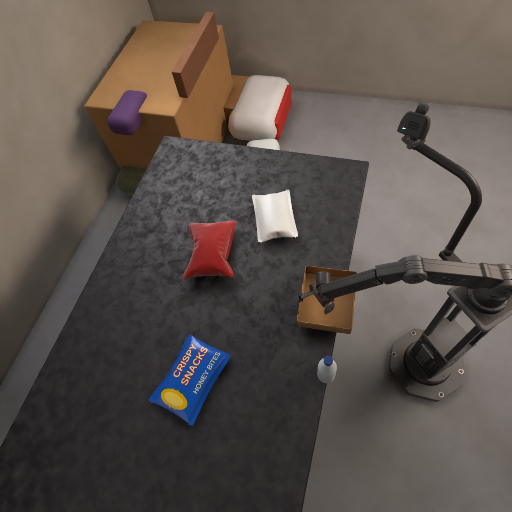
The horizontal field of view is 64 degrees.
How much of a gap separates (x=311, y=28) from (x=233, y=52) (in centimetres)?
69.7

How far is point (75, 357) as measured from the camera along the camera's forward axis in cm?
173.5

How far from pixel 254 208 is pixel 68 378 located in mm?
1106

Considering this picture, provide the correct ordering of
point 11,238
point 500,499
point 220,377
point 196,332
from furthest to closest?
1. point 11,238
2. point 500,499
3. point 196,332
4. point 220,377

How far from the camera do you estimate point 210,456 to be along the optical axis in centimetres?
148.5

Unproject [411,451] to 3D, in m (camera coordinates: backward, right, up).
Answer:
(-2.073, 0.789, -0.992)

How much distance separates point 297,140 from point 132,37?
4.648ft

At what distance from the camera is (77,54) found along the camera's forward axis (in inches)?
102.12

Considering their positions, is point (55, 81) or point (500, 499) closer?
point (500, 499)

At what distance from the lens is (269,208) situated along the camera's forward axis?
194.5cm

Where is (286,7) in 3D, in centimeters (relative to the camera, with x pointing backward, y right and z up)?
(-295.5, 22.1, 179.7)

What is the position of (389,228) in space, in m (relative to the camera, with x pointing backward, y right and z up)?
(-2.745, 0.897, 0.185)

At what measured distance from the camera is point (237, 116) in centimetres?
312.1

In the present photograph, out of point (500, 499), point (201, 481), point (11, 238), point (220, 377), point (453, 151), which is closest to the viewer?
point (201, 481)

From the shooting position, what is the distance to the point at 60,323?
265.6cm

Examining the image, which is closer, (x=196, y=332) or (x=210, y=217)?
(x=196, y=332)

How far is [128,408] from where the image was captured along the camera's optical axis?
5.260 ft

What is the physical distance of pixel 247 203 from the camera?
2.048m

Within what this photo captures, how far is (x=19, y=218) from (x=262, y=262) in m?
1.528

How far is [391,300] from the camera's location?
2.488 meters

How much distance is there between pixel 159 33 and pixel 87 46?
21.14 inches

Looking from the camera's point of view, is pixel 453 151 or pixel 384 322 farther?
pixel 453 151

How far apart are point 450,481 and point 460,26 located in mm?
2778
